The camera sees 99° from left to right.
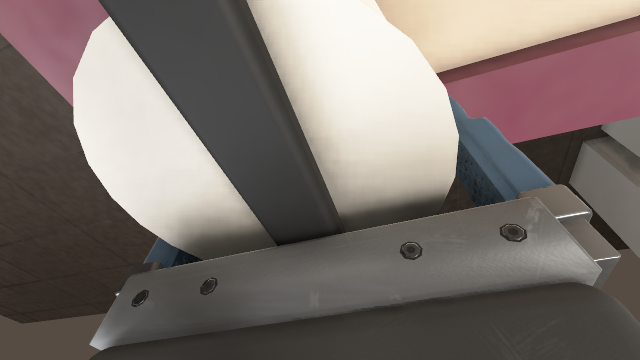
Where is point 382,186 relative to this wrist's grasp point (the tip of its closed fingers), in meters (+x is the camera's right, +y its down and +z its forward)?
(0.014, 0.023, -0.079)

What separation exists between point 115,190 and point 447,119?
0.089 meters

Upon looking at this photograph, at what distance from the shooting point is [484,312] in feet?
0.155

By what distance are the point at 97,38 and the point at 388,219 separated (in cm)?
7.9

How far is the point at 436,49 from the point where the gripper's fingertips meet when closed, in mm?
98

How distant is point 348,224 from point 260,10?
60mm

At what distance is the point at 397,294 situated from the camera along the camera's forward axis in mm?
55

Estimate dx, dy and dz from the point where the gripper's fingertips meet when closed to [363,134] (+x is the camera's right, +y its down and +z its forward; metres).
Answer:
(0.007, 0.010, -0.090)

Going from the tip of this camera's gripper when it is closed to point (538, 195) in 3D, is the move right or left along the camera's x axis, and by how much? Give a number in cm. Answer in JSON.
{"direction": "right", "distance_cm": 5.6}

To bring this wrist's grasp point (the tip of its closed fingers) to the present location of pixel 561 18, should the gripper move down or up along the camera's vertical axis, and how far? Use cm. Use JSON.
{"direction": "up", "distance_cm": 7.4}

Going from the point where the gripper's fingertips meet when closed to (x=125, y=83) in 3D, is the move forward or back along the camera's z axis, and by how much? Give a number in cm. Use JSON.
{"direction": "back", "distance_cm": 9.6}

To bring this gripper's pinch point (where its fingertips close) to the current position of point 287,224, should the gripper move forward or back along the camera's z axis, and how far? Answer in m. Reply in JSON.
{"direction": "back", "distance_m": 0.081}

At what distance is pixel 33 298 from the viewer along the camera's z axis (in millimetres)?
2481

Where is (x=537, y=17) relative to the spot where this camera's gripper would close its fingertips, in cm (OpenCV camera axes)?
(12.5, -7.5, 1.0)

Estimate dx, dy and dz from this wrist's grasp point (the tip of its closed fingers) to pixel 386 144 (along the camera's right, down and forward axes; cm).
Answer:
(1.3, 1.3, -8.8)

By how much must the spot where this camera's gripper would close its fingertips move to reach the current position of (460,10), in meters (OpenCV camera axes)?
(0.079, -0.078, 0.009)

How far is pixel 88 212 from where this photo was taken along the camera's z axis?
5.382 feet

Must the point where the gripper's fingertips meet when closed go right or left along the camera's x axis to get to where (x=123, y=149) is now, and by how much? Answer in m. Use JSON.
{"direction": "left", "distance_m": 0.052}

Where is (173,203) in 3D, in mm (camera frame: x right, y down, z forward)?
(-43, 7, 82)

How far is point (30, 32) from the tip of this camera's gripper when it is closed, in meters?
0.176
